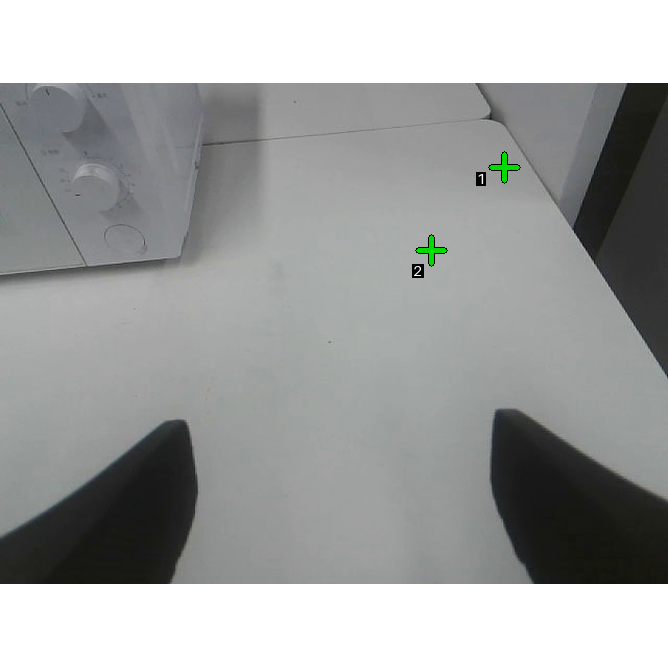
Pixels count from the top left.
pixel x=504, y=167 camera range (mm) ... 656
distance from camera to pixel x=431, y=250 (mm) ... 549
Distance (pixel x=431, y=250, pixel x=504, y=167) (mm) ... 193
